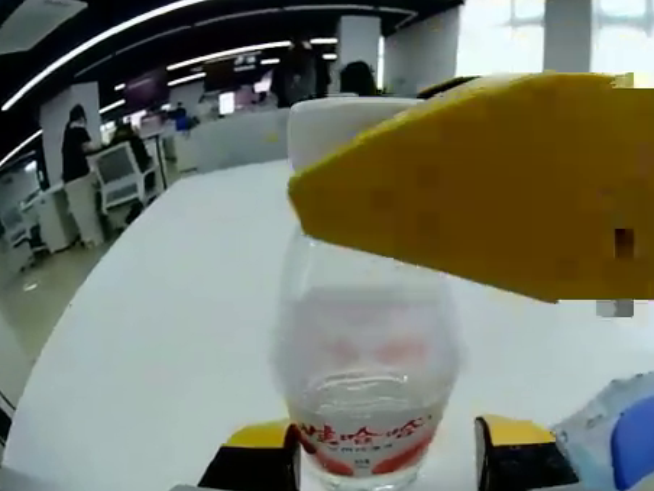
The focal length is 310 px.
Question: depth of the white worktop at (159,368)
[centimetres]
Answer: ~22.5 centimetres

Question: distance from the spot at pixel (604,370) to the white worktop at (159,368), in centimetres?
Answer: ~38.6 centimetres

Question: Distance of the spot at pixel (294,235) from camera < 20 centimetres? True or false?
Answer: false

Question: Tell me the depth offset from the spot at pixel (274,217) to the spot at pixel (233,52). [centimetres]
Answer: ~363.1 centimetres

